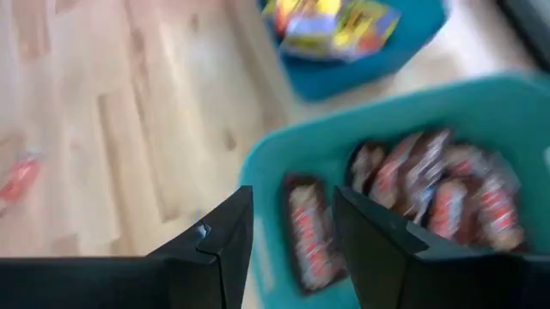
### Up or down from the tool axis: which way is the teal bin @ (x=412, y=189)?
down

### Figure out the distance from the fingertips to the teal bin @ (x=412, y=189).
12 cm

